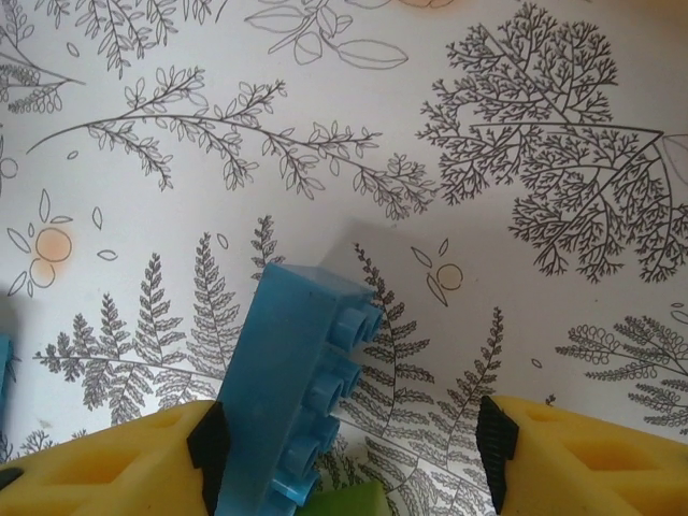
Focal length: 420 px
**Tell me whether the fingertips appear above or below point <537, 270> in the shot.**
below

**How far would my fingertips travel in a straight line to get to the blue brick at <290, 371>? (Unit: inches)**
0.7

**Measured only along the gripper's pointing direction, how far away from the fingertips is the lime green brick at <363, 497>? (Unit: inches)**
0.3

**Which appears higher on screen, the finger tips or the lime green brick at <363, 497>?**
the finger tips

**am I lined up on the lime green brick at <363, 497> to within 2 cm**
nope

